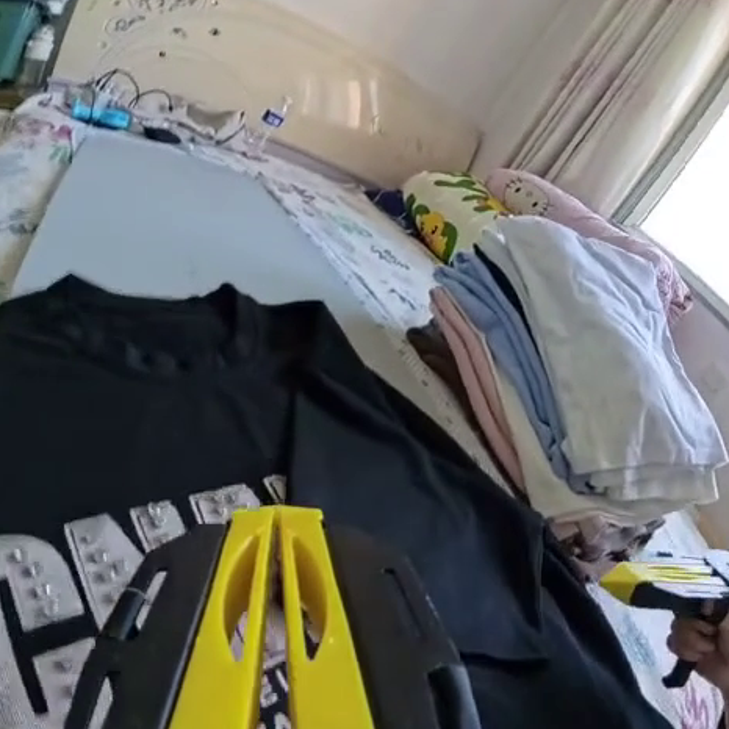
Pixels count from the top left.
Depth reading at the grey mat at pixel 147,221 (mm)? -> About 557 mm
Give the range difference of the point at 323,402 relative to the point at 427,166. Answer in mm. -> About -1903 mm
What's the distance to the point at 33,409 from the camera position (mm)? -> About 220 mm
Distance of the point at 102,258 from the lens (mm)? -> About 415 mm
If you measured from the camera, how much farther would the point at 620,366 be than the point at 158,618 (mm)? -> About 421 mm
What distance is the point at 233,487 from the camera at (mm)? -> About 254 mm
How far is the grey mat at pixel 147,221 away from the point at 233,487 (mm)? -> About 463 mm
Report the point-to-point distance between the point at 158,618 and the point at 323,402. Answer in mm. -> About 310 mm
